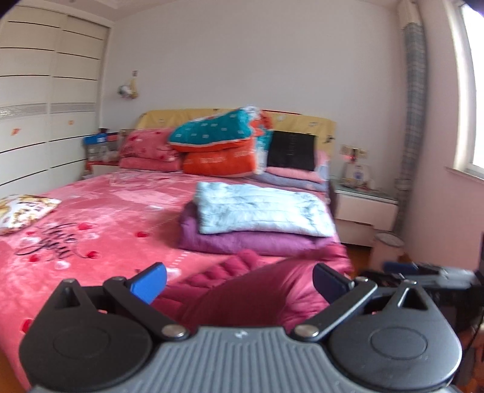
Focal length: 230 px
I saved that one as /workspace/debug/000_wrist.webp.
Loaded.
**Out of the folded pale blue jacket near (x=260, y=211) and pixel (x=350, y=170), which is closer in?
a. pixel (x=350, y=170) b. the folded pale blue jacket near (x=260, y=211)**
b. the folded pale blue jacket near (x=260, y=211)

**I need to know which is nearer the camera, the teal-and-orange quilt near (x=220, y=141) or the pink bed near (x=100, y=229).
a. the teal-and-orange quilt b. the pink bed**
b. the pink bed

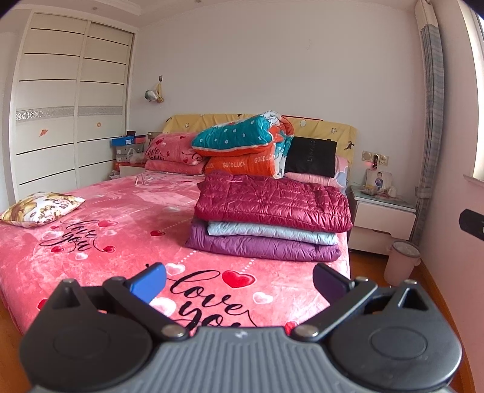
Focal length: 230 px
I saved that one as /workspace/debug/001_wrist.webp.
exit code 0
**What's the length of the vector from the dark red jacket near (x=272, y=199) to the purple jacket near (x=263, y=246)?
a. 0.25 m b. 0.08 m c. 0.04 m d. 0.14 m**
d. 0.14 m

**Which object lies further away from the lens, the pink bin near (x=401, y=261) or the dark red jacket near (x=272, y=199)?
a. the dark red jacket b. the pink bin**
b. the pink bin

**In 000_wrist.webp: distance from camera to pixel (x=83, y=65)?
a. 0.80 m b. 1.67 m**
b. 1.67 m

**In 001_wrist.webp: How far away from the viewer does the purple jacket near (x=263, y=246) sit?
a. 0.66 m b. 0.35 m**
a. 0.66 m

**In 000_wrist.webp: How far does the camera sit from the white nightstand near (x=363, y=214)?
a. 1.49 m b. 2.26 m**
a. 1.49 m

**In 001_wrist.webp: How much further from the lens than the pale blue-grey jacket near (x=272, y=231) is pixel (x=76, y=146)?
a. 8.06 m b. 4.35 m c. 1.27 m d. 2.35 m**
c. 1.27 m

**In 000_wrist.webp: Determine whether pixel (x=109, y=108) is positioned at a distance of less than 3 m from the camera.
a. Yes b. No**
a. Yes

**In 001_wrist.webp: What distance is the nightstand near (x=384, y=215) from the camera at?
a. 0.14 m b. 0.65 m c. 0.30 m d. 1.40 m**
d. 1.40 m

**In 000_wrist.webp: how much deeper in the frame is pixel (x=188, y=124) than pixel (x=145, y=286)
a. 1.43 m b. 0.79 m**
a. 1.43 m

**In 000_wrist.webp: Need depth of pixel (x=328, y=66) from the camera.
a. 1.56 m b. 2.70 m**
a. 1.56 m

